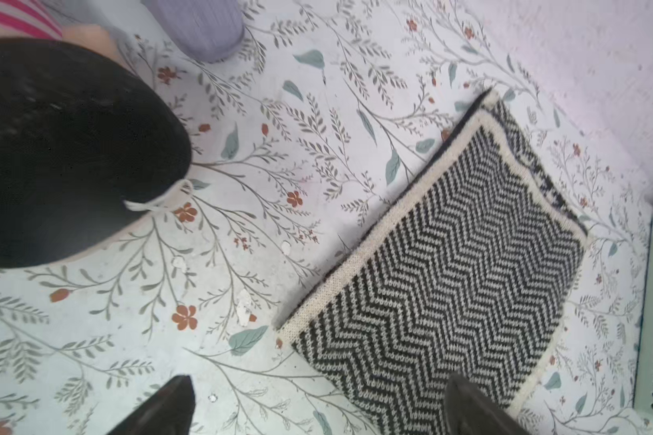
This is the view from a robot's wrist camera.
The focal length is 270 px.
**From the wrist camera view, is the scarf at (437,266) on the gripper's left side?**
no

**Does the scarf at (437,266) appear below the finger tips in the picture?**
No.

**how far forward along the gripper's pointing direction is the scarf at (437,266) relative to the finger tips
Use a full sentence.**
To be level with the scarf at (437,266), the gripper must still advance 17.4 centimeters.

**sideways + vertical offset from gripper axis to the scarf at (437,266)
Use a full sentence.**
The sideways and vertical offset from the gripper's axis to the scarf at (437,266) is 11.7 centimeters to the right and 6.3 centimeters down.

